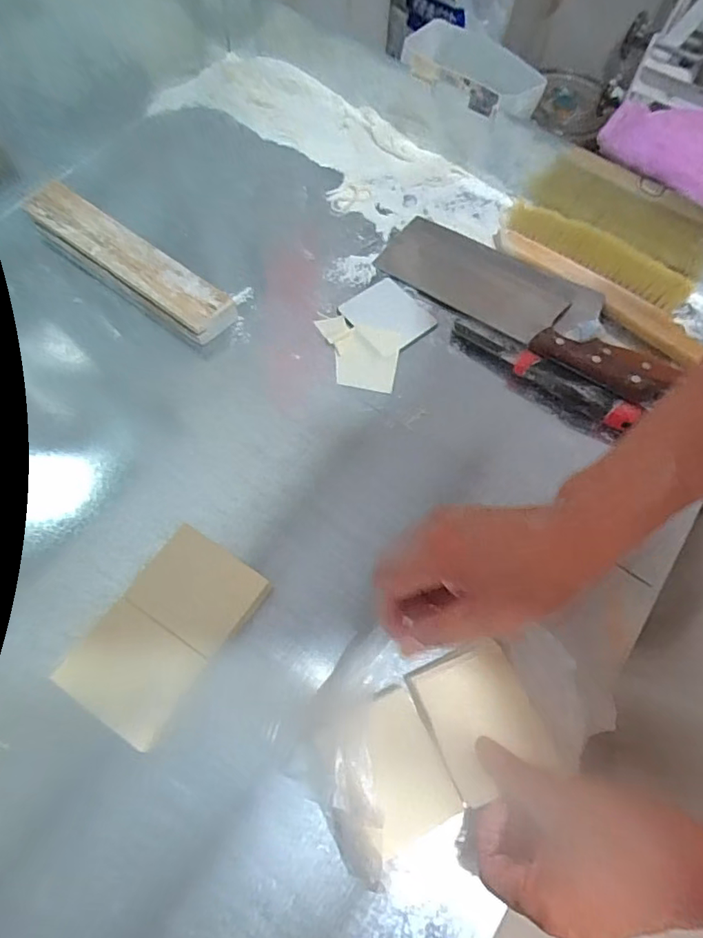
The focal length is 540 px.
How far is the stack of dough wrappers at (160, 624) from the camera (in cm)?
43.0
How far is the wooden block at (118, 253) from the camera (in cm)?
57.7
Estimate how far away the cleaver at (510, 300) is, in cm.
57.6
